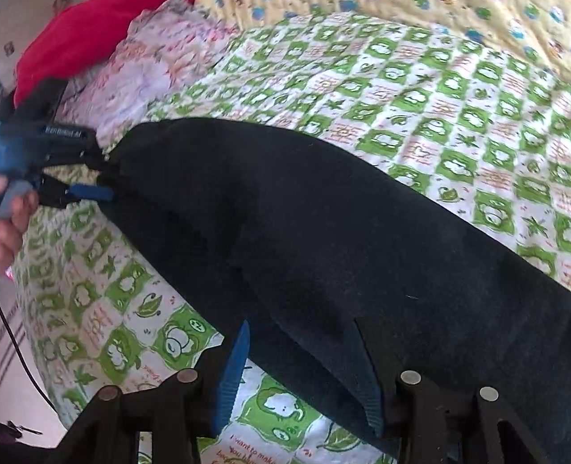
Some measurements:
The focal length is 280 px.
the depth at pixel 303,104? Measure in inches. 12.6 inches
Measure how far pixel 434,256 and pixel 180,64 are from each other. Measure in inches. 22.6 inches
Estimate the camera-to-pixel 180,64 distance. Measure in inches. 18.2 inches
